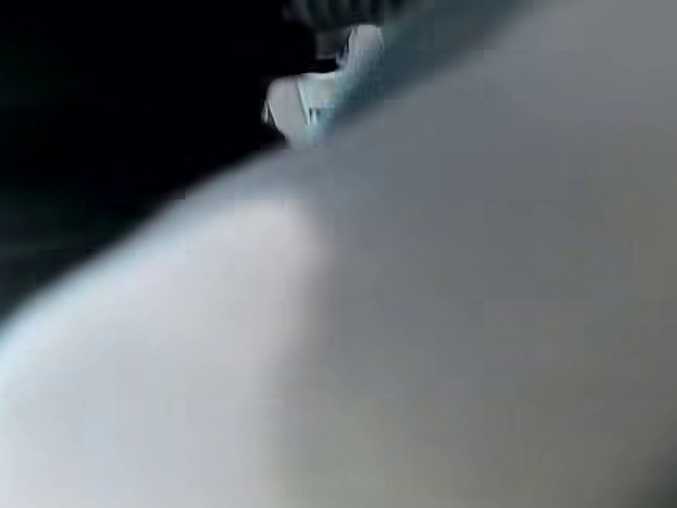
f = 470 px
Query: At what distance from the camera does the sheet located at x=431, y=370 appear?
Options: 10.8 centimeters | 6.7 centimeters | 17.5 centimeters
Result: 6.7 centimeters
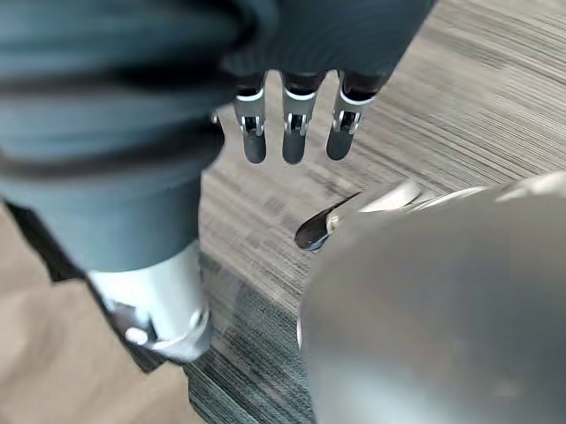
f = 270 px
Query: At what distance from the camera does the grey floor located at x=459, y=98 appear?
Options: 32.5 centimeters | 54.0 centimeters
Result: 54.0 centimeters
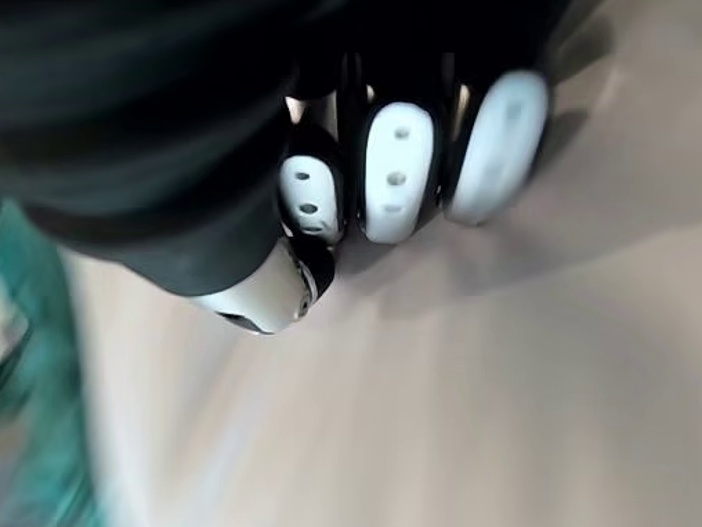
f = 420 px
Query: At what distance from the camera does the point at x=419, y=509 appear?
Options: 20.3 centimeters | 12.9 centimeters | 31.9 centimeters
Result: 12.9 centimeters
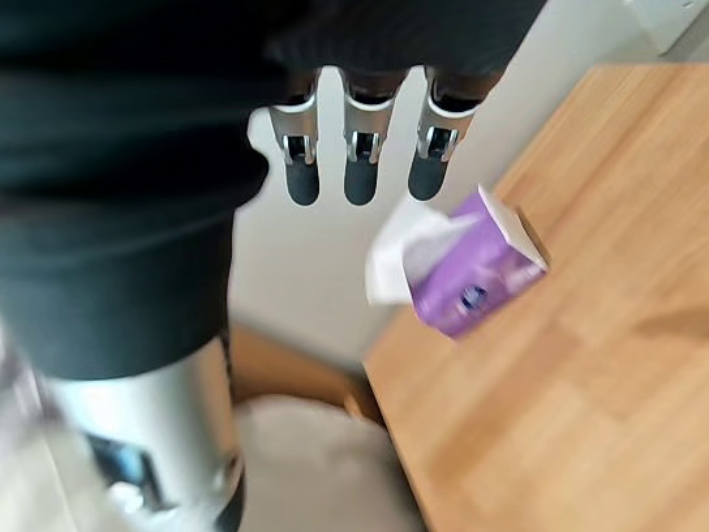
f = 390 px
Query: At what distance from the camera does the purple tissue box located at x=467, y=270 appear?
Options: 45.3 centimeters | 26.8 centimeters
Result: 45.3 centimeters
